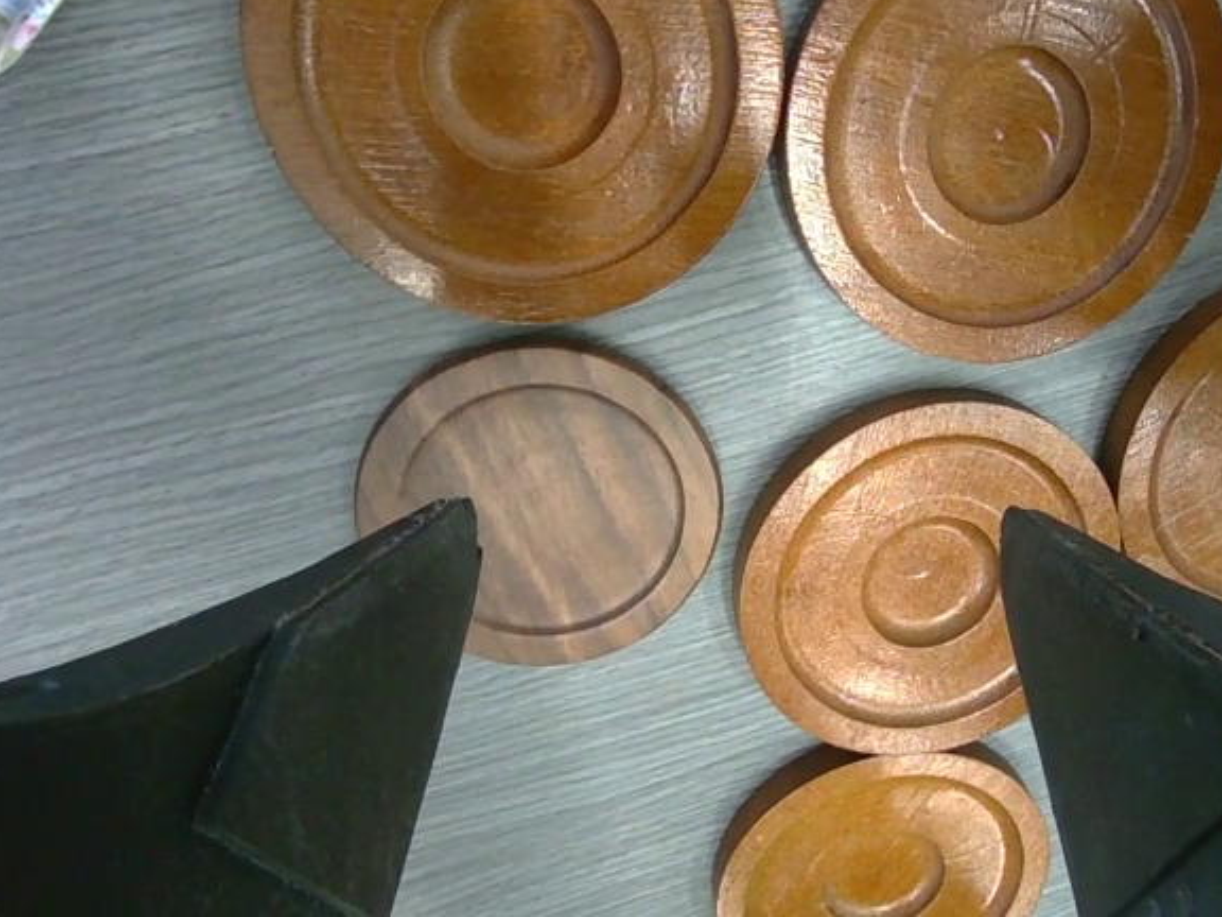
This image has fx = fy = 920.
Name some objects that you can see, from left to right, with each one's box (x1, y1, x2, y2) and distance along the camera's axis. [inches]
- brown wooden coaster: [356, 346, 721, 664], 9.1 in
- brown wooden coaster: [717, 749, 1050, 917], 11.5 in
- brown wooden coaster: [738, 399, 1118, 754], 10.1 in

